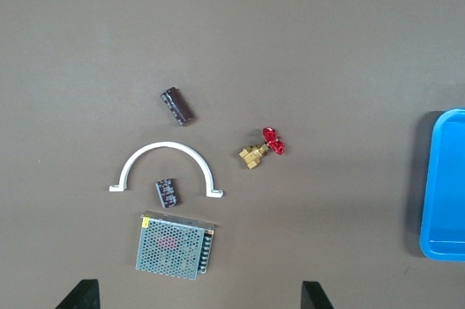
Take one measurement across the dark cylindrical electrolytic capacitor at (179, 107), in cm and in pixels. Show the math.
Real span ≈ 6.3 cm
Edge pixels: (167, 90), (188, 121)
Span in the image = √((188 - 167)² + (121 - 90)²) = 37 px
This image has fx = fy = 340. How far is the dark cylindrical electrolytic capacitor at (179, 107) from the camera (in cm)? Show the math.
Depth = focal length · real span / span in the image = 340 · 6.3 / 37 = 57.9 cm
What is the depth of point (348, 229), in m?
0.622
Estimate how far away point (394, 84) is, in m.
0.581
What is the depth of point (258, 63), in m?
0.583
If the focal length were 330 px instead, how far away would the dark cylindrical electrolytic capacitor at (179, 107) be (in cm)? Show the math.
Depth = focal length · real span / span in the image = 330 · 6.3 / 37 = 56.2 cm
